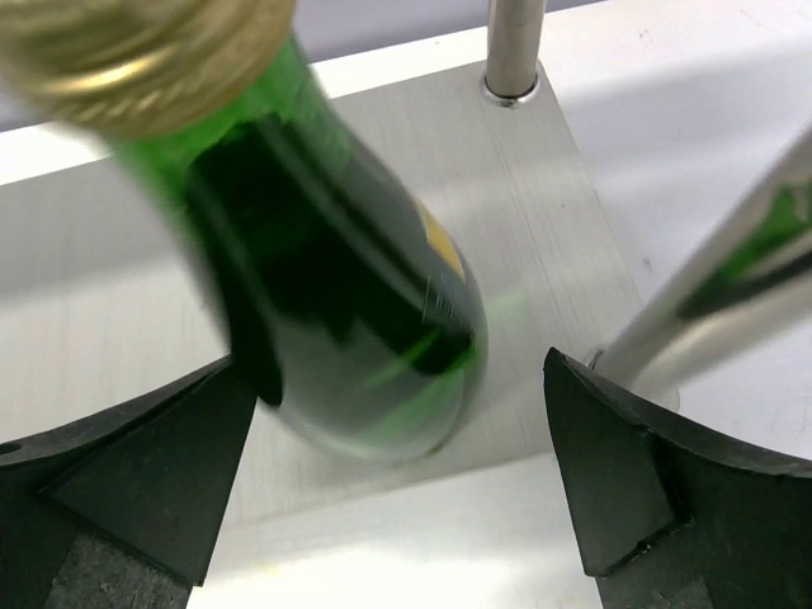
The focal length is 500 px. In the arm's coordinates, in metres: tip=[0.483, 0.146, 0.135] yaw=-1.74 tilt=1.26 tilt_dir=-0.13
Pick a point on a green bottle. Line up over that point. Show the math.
Green bottle: at (345, 294)
Spot straight below the gripper: (398, 363)
Error right in the image ≈ -0.003 m
Error up in the image ≈ 0.002 m
Image right, in the arm's axes = (cos(yaw), sin(yaw)) = (cos(-1.74), sin(-1.74)) = (-0.168, -0.986)
Image up, in the arm's axes = (-sin(yaw), cos(yaw)) = (0.986, -0.168)
Move = error right · image right + error up · image up = -0.003 · (-0.168, -0.986) + 0.002 · (0.986, -0.168) = (0.002, 0.003) m
New position = tip + move = (0.483, 0.146) + (0.002, 0.003) = (0.485, 0.149) m
Distance to move = √(0.002² + 0.003²) = 0.004 m
Already lined up (within 0.02 m)? 0.004 < 0.02, so yes
